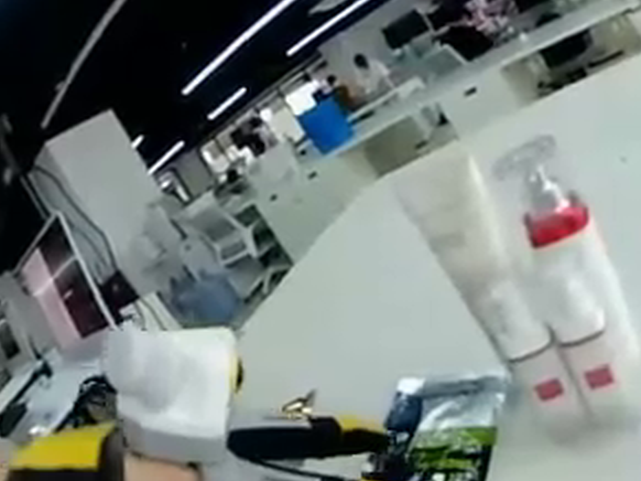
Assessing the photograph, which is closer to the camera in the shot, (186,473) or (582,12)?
(186,473)

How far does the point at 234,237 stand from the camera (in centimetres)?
364.1

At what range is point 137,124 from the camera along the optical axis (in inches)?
206.92

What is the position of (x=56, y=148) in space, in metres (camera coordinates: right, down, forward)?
(-2.768, -0.898, 4.160)

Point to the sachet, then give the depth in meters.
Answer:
[446,466], 0.282 meters

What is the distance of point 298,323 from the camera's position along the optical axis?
2.339 feet

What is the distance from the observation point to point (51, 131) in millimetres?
4378

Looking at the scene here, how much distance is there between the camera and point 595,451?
21.5 centimetres

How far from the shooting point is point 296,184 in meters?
3.07

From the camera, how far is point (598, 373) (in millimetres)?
203

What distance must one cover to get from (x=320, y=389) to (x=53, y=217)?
0.55 metres

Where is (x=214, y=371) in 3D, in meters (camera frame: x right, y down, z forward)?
(-0.058, 0.070, 0.238)

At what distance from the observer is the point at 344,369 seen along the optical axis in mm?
499

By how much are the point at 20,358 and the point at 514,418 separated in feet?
5.52

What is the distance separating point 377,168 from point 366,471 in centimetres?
308.9

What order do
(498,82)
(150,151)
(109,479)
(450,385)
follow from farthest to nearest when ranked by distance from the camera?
(150,151)
(498,82)
(450,385)
(109,479)

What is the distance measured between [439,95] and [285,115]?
113.02 inches

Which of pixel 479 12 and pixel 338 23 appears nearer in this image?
pixel 479 12
